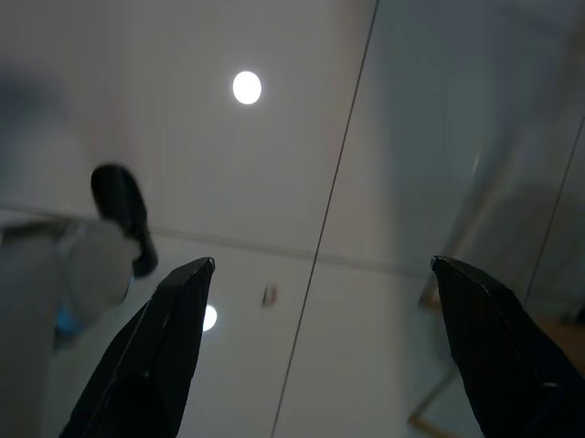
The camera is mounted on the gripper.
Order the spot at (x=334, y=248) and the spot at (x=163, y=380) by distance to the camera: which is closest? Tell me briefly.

It looks like the spot at (x=163, y=380) is nearer.

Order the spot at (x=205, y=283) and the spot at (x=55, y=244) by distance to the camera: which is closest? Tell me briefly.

It looks like the spot at (x=205, y=283) is nearer.

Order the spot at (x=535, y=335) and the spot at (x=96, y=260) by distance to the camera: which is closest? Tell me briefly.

It looks like the spot at (x=535, y=335) is nearer.

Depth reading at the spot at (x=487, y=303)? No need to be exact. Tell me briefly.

8 centimetres.

